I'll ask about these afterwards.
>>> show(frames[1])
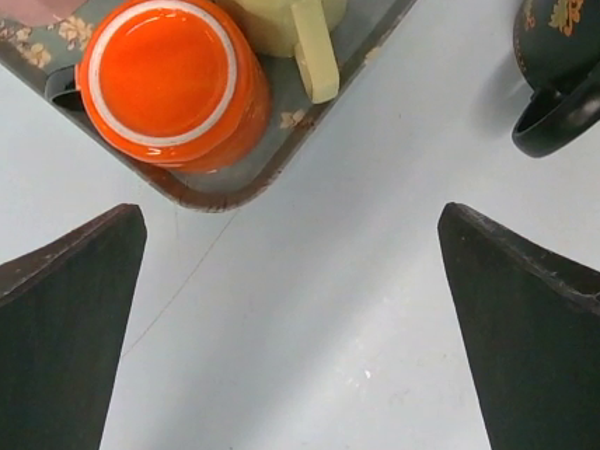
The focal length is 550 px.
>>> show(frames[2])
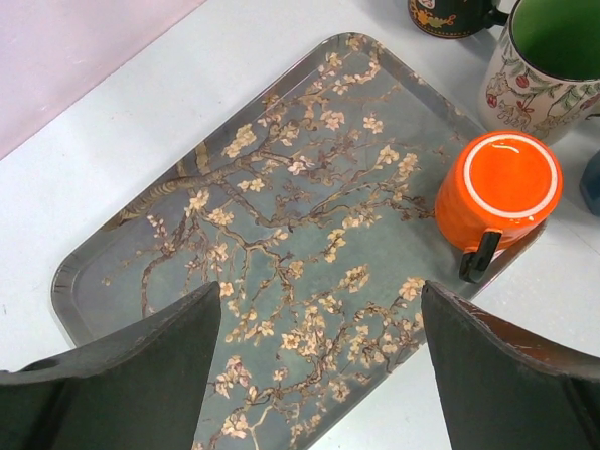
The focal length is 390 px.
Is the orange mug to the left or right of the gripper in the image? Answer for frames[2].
right
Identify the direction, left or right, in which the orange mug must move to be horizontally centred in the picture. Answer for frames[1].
right
